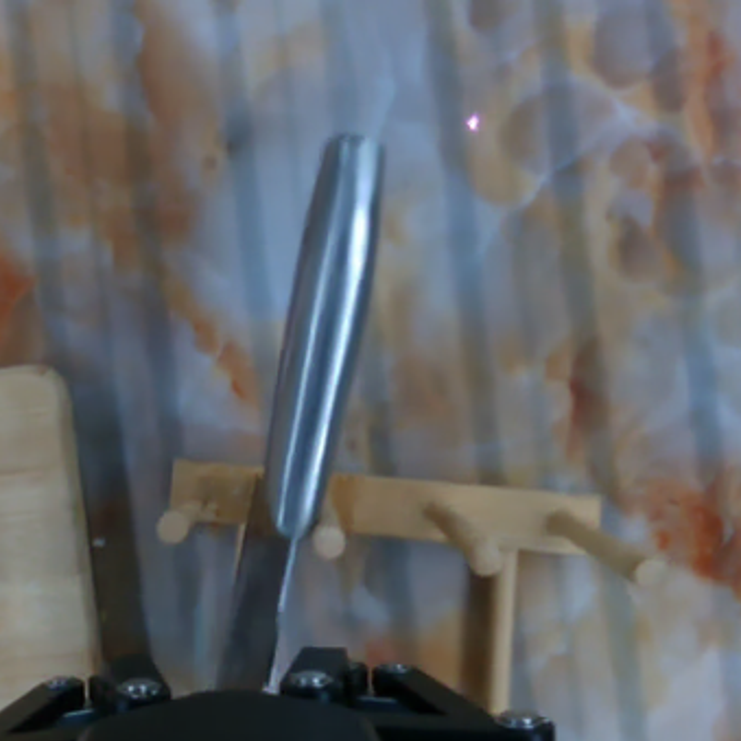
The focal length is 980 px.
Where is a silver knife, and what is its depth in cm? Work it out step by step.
Position in the image: (324, 324)
Opposite edges: (272, 408), (339, 422)
Size in the image = sqrt((339 - 272)^2 + (422 - 408)^2) = 68 px
Real size: about 2.0 cm
Distance from the camera = focal length * real size / size in the image = 980 * 2.0 / 68 = 28.8 cm
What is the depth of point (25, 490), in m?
0.369
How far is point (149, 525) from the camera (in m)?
0.383
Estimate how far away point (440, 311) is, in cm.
37.6
